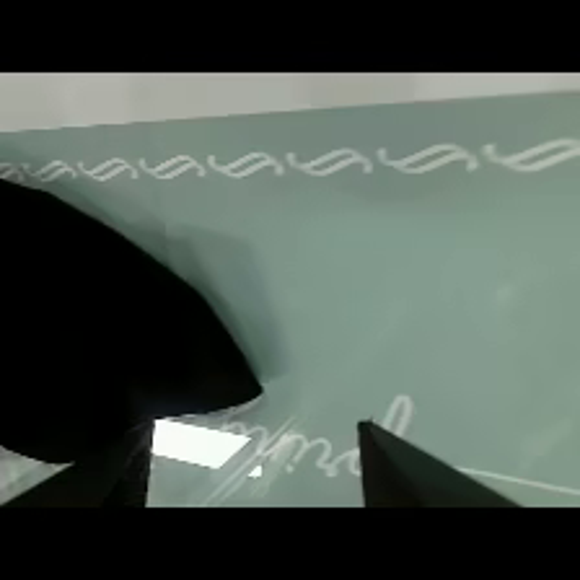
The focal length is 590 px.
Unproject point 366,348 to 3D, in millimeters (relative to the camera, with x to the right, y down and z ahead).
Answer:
(45, 10, 234)

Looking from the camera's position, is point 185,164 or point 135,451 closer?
point 135,451

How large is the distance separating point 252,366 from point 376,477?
96mm

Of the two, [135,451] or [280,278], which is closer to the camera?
[135,451]

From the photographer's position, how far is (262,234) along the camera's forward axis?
0.241 meters

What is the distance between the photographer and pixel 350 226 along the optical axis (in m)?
0.224

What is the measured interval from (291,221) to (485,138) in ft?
0.246

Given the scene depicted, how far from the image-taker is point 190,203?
0.829 ft

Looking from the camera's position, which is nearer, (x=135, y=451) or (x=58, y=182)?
(x=135, y=451)

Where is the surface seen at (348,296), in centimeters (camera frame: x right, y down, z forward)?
(3.8, -1.0, 23.1)

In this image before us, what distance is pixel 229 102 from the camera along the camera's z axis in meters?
0.233

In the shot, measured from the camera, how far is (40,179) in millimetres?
286

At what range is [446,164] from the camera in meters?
0.204

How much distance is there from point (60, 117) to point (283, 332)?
0.141 m

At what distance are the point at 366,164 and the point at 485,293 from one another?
0.063 m

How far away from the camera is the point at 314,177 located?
0.225 meters

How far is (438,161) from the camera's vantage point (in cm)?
20.5

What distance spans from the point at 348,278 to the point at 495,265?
53 mm

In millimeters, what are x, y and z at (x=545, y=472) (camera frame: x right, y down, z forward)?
(105, 54, 213)

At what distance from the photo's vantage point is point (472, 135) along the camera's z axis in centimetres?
19.8

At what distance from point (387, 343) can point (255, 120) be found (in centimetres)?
10.0
